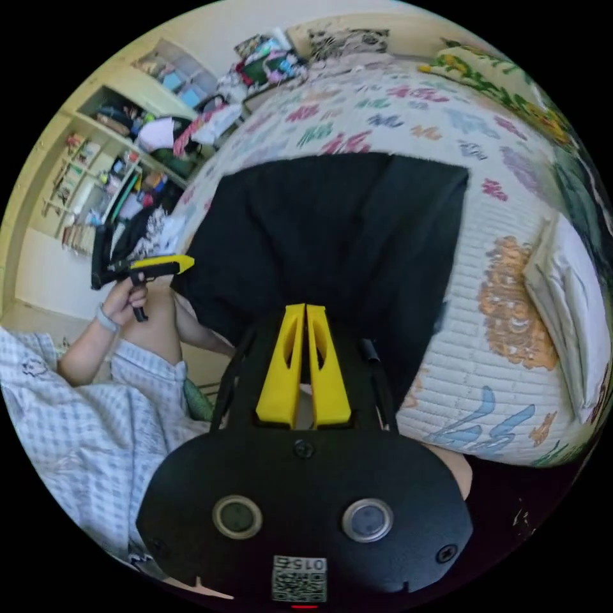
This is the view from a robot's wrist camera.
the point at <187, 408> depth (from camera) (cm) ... 30
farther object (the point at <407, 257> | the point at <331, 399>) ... point at <407, 257>
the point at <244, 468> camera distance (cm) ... 4
